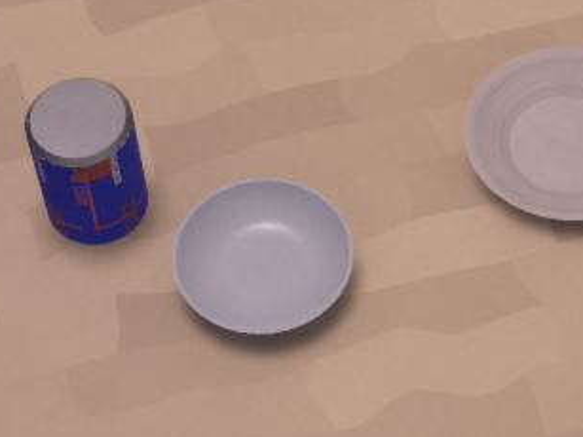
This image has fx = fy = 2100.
Q: 4 m: is the bowl near 263,255 farther than that from the camera?
A: No
Q: Could you estimate how far the can near 88,160 is from the camera? Reply in plain English.
A: Looking through the camera, the can near 88,160 is about 1.42 m away.
Q: Depth to pixel 566,149, please. Reply in plain English.
A: The distance between the camera and pixel 566,149 comes out to 1.53 m.
Q: what depth is the plate near 568,133 at
Reply in plain English.
A: The distance between the lens and the plate near 568,133 is 1.53 m.
Q: How far is it from pixel 521,80 over to the plate near 568,133? Reply in plain English.
A: The 3D distance between pixel 521,80 and the plate near 568,133 comes to 0.05 m.
Q: how far away is pixel 521,80 from the camera in this shot
Reply in plain English.
A: Pixel 521,80 lies at roughly 1.55 m from the camera.
Q: What distance is pixel 310,196 from the camera at? Reply in plain English.
A: The scene depth at pixel 310,196 is 1.49 m.
